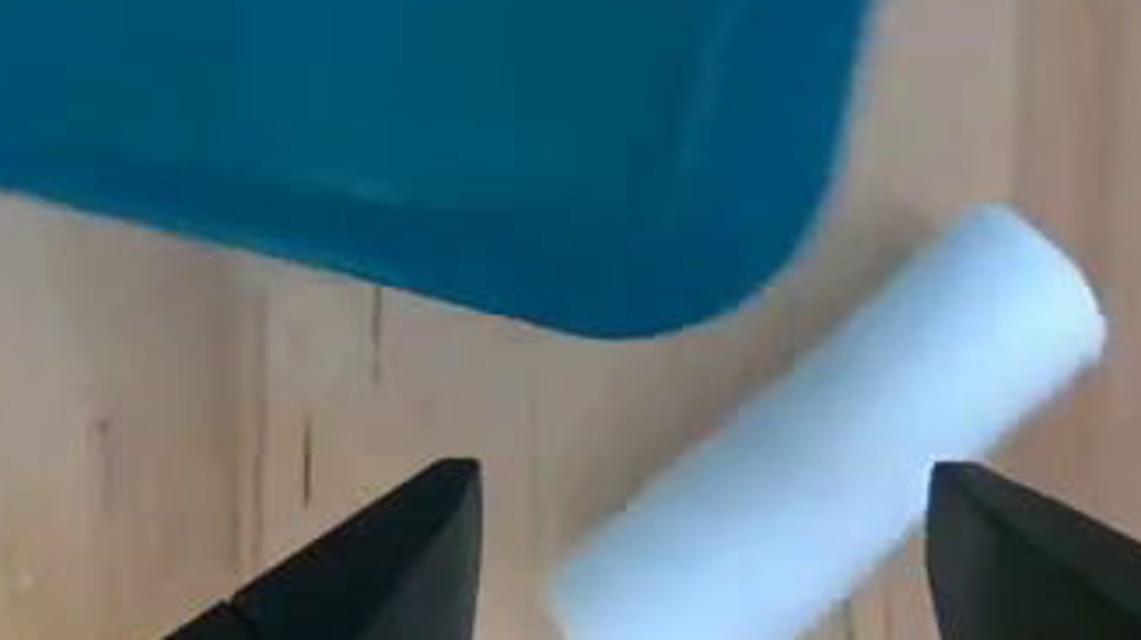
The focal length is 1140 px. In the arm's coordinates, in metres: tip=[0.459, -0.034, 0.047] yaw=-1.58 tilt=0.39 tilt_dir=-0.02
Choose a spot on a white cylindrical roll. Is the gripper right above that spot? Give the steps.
White cylindrical roll: at (754, 533)
Where the gripper would land: (701, 461)
Gap right in the picture ≈ 0.006 m
Gap up in the picture ≈ -0.009 m
Picture right, in the arm's axes = (cos(yaw), sin(yaw)) = (cos(-1.58), sin(-1.58)) = (-0.009, -1.000)
Picture up, in the arm's axes = (-sin(yaw), cos(yaw)) = (1.000, -0.009)
Move = gap right * picture right + gap up * picture up = 0.006 * (-0.009, -1.000) + (-0.009) * (1.000, -0.009) = (-0.009, -0.006) m
Target = tip + move = (0.459, -0.034) + (-0.009, -0.006) = (0.450, -0.040) m
Distance to move = sqrt((-0.009)^2 + (-0.006)^2) = 0.011 m
Lined up (within 0.02 m)? 0.011 < 0.02, so yes
